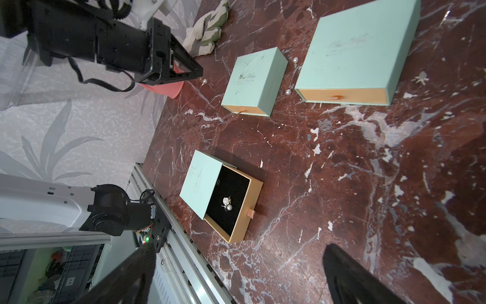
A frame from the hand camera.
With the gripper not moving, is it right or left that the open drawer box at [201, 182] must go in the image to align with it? right
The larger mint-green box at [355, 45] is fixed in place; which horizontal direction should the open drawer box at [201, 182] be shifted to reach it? right
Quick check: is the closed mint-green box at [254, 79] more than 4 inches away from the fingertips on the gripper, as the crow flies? yes
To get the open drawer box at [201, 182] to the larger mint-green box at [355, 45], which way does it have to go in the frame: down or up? up
